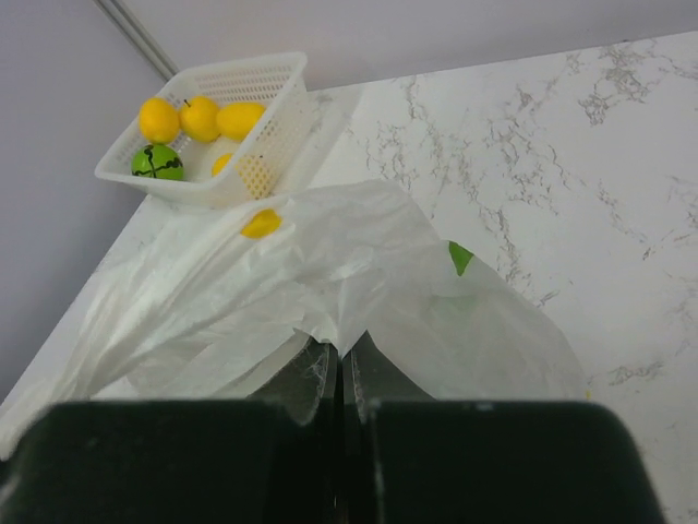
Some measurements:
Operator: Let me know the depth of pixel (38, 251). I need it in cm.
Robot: 71.9
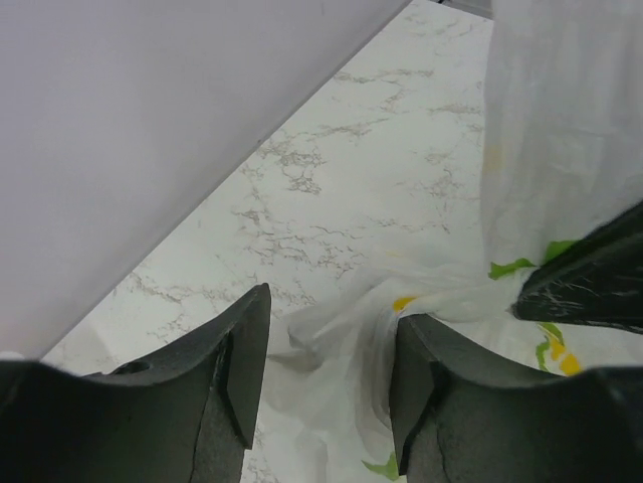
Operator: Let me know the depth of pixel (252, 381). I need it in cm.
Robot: 11.6
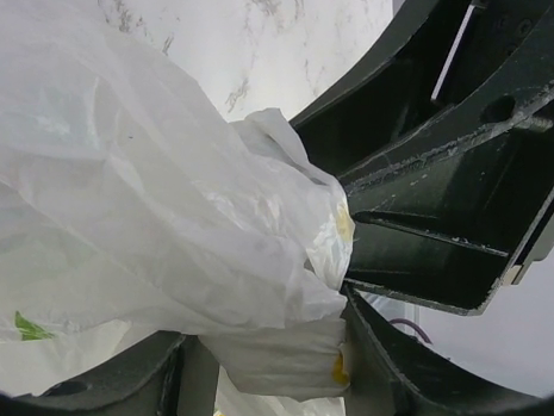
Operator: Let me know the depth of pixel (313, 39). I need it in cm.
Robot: 52.9
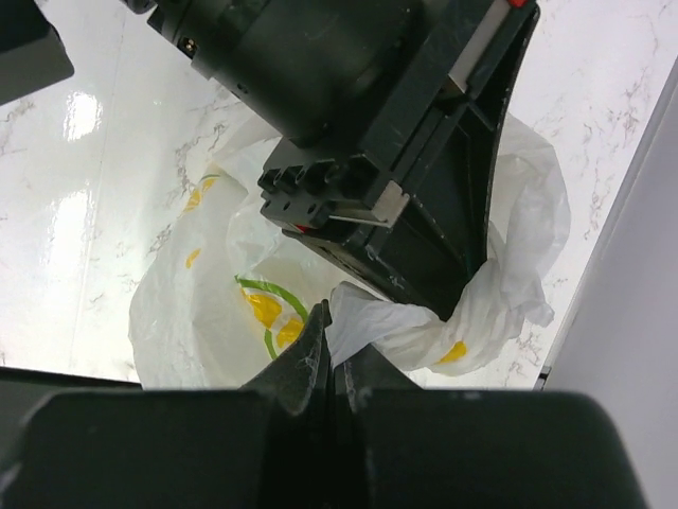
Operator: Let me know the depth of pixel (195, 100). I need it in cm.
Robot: 34.0
